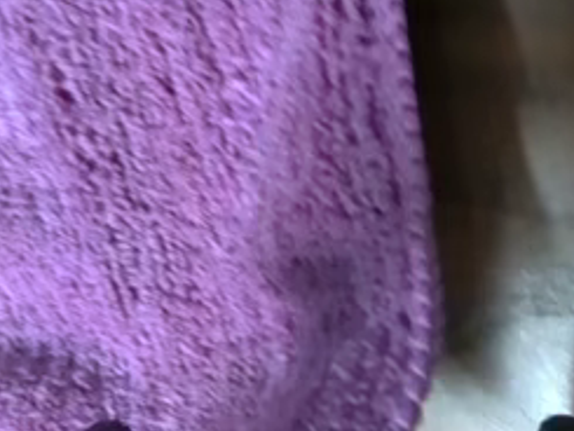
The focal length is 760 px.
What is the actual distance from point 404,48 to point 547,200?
2.6 cm

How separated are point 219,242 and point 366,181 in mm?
31

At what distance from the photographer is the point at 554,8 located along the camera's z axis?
0.085 metres

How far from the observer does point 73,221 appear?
0.134 metres

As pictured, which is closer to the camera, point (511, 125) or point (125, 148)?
point (511, 125)

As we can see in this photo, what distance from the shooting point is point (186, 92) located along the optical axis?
0.368 ft

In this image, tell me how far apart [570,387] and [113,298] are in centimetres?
7.7

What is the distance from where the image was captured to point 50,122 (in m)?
0.129

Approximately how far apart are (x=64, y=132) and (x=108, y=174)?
1.1 centimetres

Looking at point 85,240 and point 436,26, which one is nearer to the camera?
point 436,26

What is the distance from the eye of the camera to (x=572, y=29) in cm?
8.4

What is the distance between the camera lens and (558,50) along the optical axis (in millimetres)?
86

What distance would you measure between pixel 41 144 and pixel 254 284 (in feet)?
0.154

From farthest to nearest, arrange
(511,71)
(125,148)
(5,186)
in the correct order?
(5,186) → (125,148) → (511,71)

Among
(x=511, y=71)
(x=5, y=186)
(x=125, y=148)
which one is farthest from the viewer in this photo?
(x=5, y=186)

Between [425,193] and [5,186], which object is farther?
[5,186]

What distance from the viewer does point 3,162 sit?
14.2cm

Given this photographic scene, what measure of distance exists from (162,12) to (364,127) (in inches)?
1.43

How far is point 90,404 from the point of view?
0.145 metres

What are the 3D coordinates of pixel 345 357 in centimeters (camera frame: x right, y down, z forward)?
(0.8, 1.9, 10.0)

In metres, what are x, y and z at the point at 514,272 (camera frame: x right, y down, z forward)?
(0.030, 0.008, 0.099)

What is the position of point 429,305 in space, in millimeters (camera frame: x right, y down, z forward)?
(18, 11, 94)

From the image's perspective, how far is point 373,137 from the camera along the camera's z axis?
0.094 meters
